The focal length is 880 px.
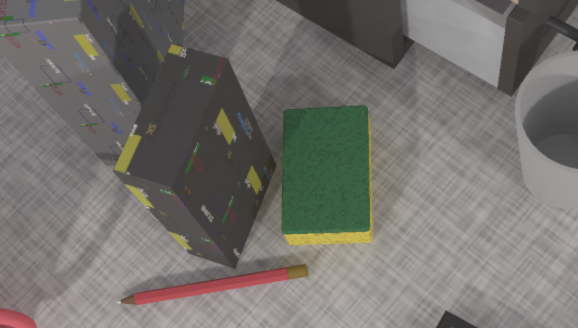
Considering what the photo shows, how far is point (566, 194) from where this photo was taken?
57.7 cm

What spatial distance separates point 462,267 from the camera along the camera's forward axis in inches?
24.10

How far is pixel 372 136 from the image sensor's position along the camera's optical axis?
661 millimetres

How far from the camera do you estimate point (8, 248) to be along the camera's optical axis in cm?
67.4

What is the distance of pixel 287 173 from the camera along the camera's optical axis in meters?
0.625

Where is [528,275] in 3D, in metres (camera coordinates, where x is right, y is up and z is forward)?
(0.166, -0.077, 0.603)

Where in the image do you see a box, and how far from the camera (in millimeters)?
(198, 156), 512 millimeters

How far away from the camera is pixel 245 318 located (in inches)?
24.54

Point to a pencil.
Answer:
(217, 284)

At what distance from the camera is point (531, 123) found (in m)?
0.601

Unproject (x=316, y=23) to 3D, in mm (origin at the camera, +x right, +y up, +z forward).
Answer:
(22, 112, 705)

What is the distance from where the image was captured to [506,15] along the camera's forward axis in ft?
1.877
